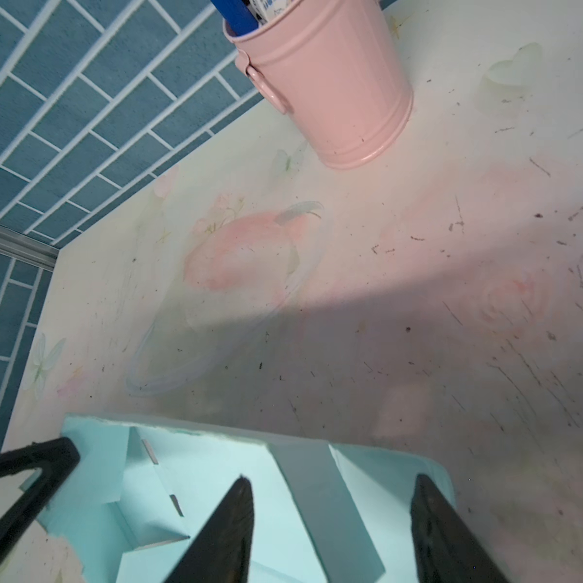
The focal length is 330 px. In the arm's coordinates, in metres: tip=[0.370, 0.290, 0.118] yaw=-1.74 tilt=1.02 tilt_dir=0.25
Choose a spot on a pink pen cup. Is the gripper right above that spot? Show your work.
Pink pen cup: pixel (332, 85)
Where the gripper would land: (434, 478)
Offset right in the image ≈ -0.016 m
Offset up in the image ≈ 0.222 m
Image right, in the arm's axes = (cos(yaw), sin(yaw)) = (cos(-1.74), sin(-1.74)) = (-0.168, -0.986)
Image up, in the arm's axes = (-sin(yaw), cos(yaw)) = (0.986, -0.168)
Move = offset right × image right + offset up × image up = -0.016 × (-0.168, -0.986) + 0.222 × (0.986, -0.168) = (0.222, -0.022) m
Target = tip + move = (0.370, 0.290) + (0.222, -0.022) = (0.592, 0.268) m
Distance to move = √(0.222² + (-0.022)²) = 0.223 m
Lined up (within 0.02 m)? 0.223 ≥ 0.02, so no
